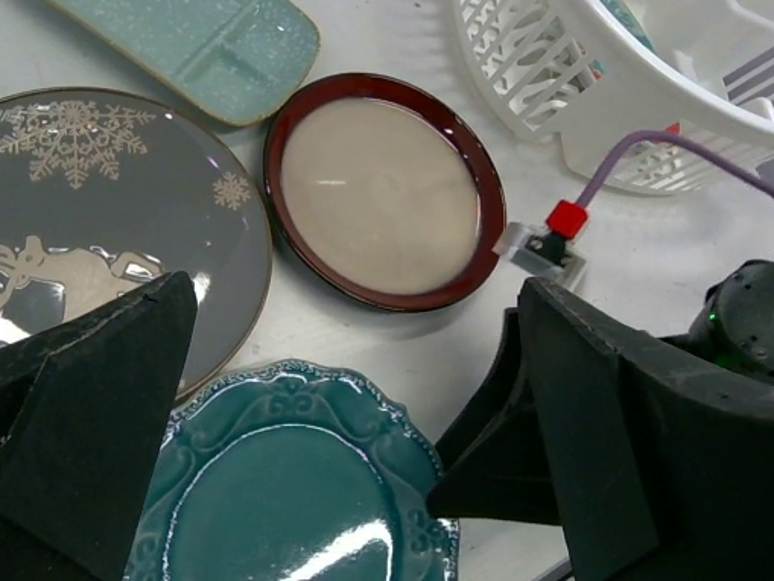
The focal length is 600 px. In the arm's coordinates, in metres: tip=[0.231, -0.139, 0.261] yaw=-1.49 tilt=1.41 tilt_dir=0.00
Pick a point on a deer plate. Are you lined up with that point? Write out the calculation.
Deer plate: pixel (52, 209)
Spot straight below the gripper: (194, 433)
Offset right in the image: about -0.104 m
Offset up in the image: about 0.129 m
Image right, in the arm's axes = (cos(yaw), sin(yaw)) = (cos(-1.49), sin(-1.49)) = (0.081, -0.997)
Image up, in the arm's axes = (-sin(yaw), cos(yaw)) = (0.997, 0.081)
Move = offset right * image right + offset up * image up = -0.104 * (0.081, -0.997) + 0.129 * (0.997, 0.081) = (0.120, 0.114) m
New position = tip + move = (0.231, -0.139) + (0.120, 0.114) = (0.351, -0.025) m
Distance to move = sqrt(0.120^2 + 0.114^2) = 0.166 m
Lined up (within 0.02 m)? 0.166 >= 0.02, so no
